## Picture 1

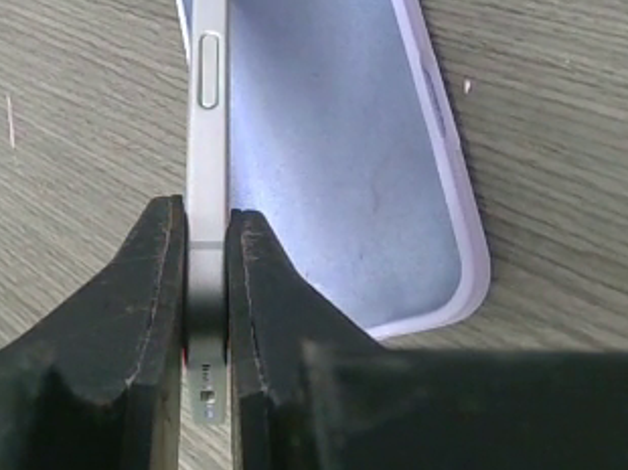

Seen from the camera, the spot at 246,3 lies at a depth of 24.1 centimeters.
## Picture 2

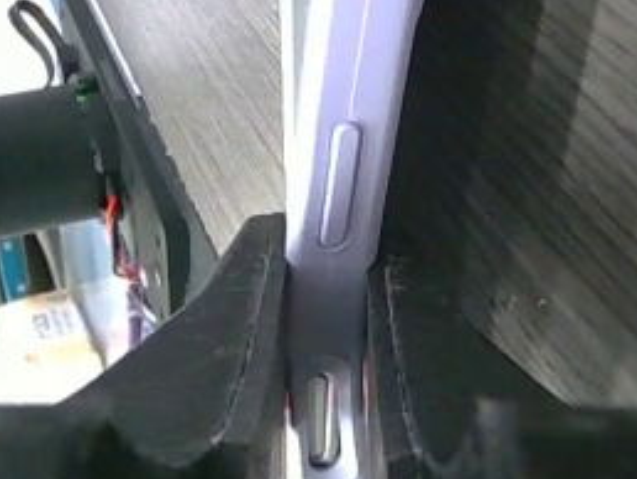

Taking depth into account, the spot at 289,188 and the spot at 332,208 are 0.6 centimeters apart.
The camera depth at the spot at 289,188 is 11.8 centimeters.
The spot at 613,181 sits 11.8 centimeters from the camera.
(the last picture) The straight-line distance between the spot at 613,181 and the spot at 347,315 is 3.7 centimeters.
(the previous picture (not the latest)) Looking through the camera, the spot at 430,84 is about 20.4 centimeters away.
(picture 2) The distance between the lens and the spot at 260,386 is 8.7 centimeters.
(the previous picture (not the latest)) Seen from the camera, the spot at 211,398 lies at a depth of 12.5 centimeters.
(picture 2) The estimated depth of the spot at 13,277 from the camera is 81.6 centimeters.
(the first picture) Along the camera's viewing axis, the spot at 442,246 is 20.9 centimeters out.
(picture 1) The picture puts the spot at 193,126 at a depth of 13.7 centimeters.
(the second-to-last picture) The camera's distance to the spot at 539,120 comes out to 19.4 centimeters.
